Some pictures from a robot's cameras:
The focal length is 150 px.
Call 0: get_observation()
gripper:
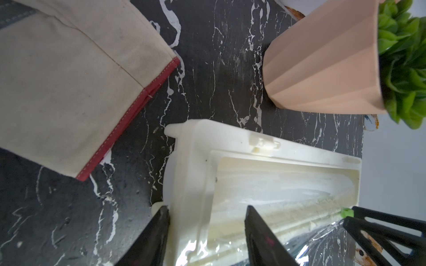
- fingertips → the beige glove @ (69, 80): 5.2 in
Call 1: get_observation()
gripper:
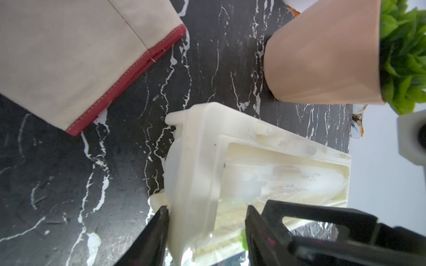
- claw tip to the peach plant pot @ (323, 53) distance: 7.3 in
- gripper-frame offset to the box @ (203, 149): left by 0.1 in, up by 1.7 in and forward by 0.2 in
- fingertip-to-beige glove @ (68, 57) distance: 5.3 in
